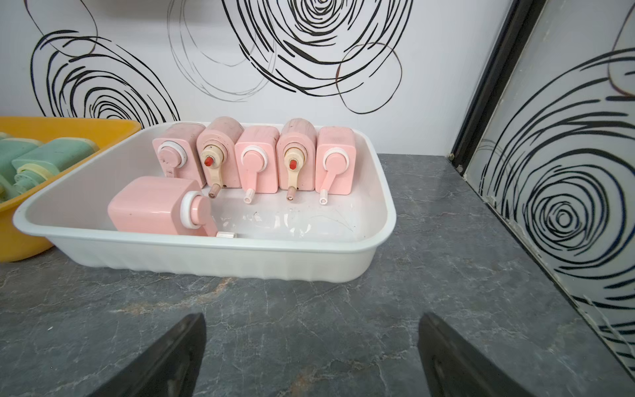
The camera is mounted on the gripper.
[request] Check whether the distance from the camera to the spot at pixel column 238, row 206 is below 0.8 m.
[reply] Yes
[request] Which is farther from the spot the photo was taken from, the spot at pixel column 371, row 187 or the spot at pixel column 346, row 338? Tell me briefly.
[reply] The spot at pixel column 371, row 187 is the farther one.
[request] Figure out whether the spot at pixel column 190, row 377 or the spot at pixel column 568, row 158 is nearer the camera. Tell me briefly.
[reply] The spot at pixel column 190, row 377, I think.
